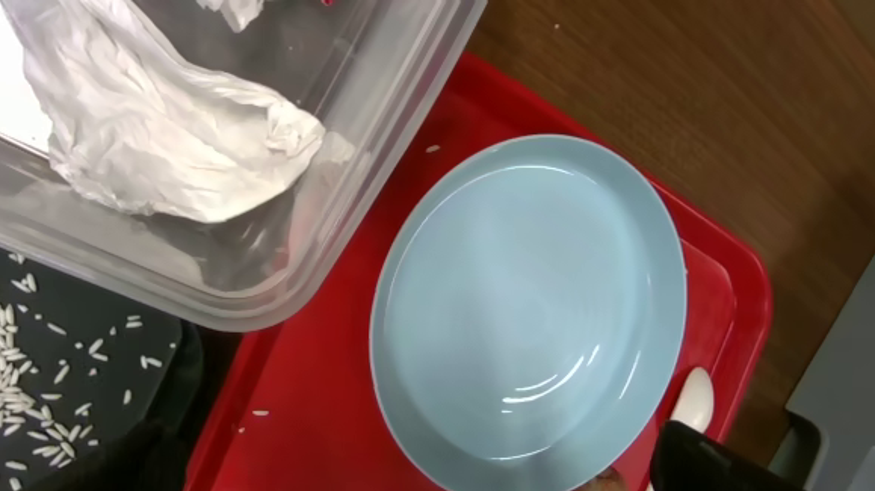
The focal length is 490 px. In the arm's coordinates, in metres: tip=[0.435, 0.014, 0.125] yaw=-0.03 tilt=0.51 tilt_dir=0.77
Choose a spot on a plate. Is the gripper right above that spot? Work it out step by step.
Plate: pixel (531, 319)
Spot straight below the gripper: (306, 319)
Error right in the image: about 0.119 m
Error up in the image: about -0.007 m
Image right, in the arm's axes = (cos(yaw), sin(yaw)) = (cos(-0.03), sin(-0.03)) = (1.000, -0.030)
Image up, in the arm's axes = (-sin(yaw), cos(yaw)) = (0.030, 1.000)
Move = error right * image right + error up * image up = 0.119 * (1.000, -0.030) + (-0.007) * (0.030, 1.000) = (0.119, -0.011) m
New position = tip + move = (0.435, 0.014) + (0.119, -0.011) = (0.554, 0.003) m
Length of the move = sqrt(0.119^2 + (-0.011)^2) = 0.120 m
Lined up (within 0.02 m)? 0.120 >= 0.02, so no
